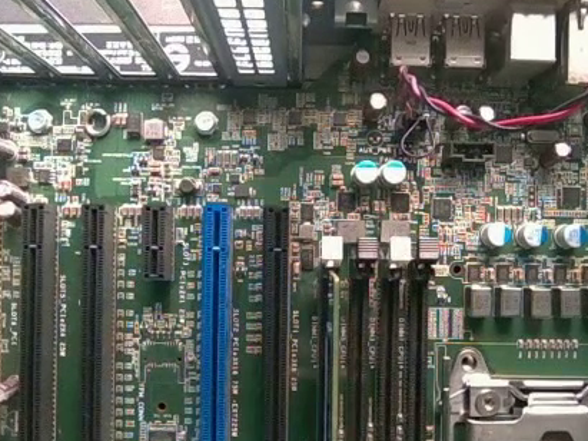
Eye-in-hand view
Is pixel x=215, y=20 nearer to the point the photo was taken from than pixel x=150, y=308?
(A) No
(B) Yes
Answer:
B
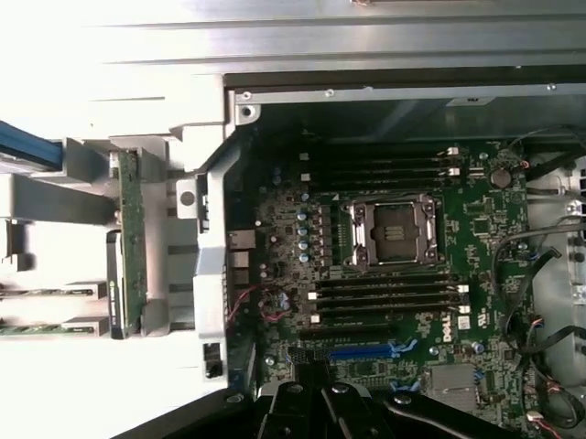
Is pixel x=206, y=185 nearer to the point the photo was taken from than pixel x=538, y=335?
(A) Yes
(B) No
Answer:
A
